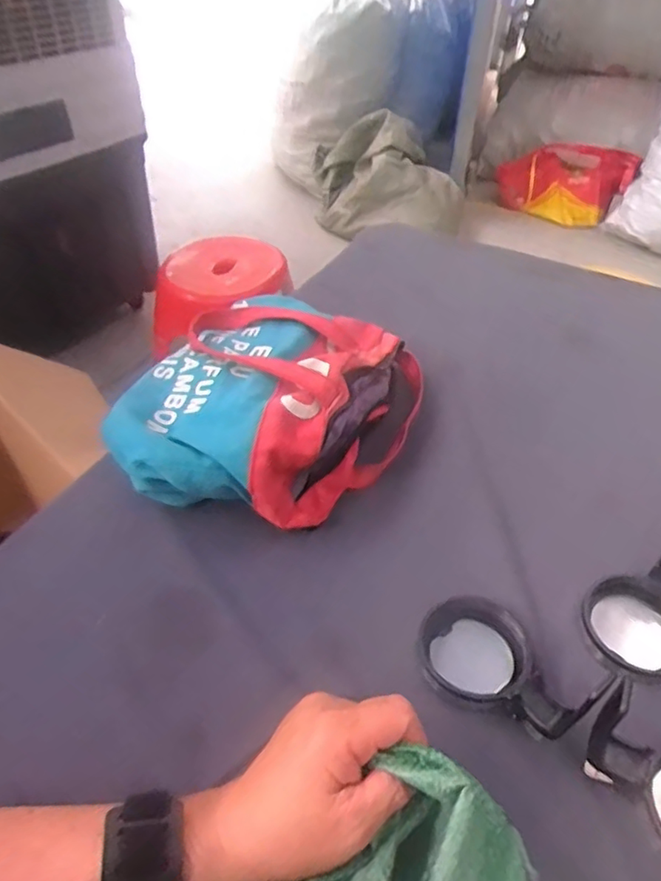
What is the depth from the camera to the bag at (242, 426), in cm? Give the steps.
Edge pixels: (109, 410), (418, 410)
Actual size across the line of sight ~ 27.3 cm
Size in the image = 418 - 109 = 309 px
Focal length ~ 580 px
Depth = focal length * actual size / size in the image = 580 * 27.3 / 309 = 51.2 cm
